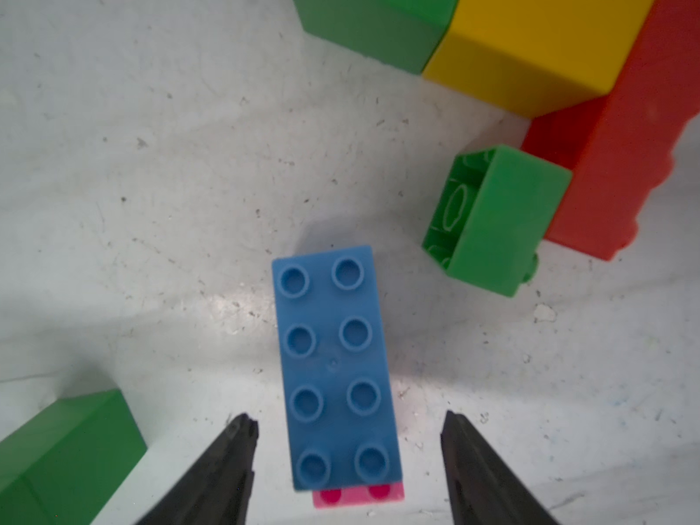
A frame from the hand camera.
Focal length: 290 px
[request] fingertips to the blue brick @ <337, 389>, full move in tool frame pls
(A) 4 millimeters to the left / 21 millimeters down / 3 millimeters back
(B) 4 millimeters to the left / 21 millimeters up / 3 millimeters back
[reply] B
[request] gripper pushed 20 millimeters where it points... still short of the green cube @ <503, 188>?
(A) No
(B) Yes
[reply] A
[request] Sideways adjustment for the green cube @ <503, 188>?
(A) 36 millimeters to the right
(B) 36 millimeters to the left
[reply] A
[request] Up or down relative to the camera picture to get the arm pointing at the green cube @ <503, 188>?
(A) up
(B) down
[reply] A
